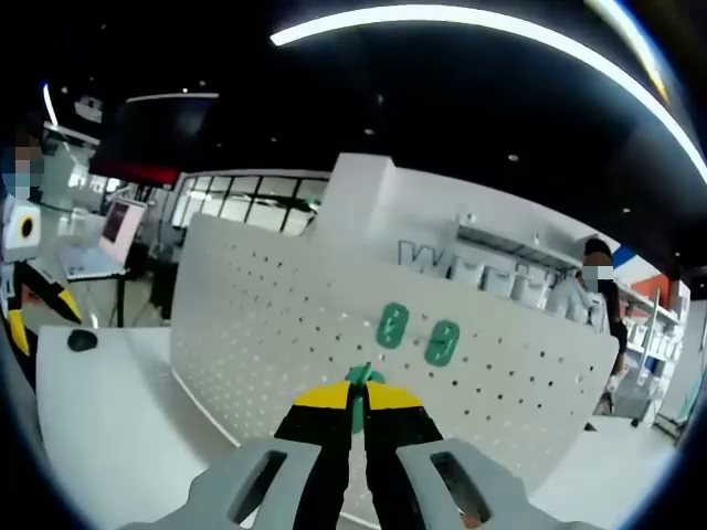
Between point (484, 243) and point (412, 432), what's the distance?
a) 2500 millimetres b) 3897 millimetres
a)
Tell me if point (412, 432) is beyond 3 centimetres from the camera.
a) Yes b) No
a)
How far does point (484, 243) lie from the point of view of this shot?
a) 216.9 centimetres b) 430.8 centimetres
a)
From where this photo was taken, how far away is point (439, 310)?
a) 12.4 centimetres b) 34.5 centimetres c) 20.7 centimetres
c)
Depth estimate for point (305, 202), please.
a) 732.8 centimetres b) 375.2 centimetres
b)
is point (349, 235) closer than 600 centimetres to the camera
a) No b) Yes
b)
